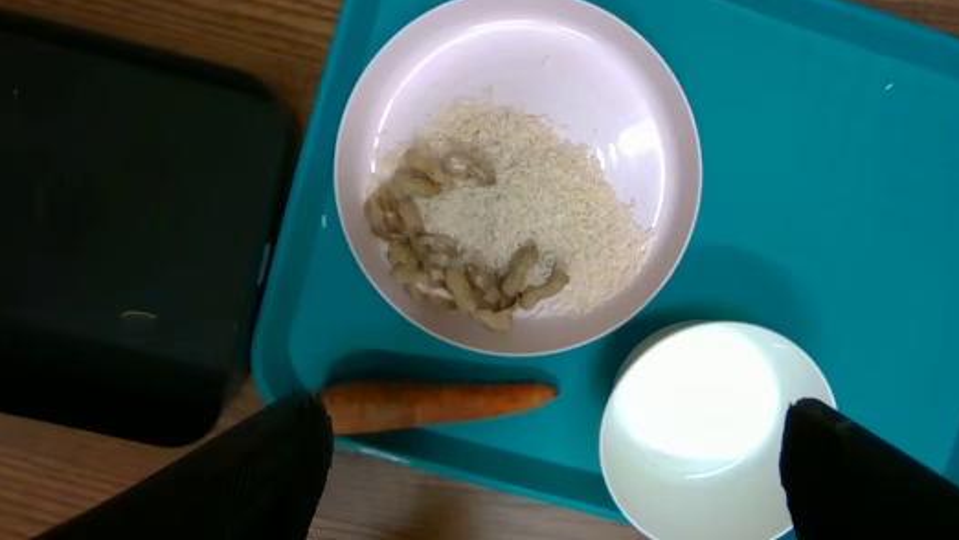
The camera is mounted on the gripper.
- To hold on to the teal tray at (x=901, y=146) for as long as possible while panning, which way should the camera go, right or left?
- right
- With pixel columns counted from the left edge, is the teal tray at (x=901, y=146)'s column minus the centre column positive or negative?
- positive
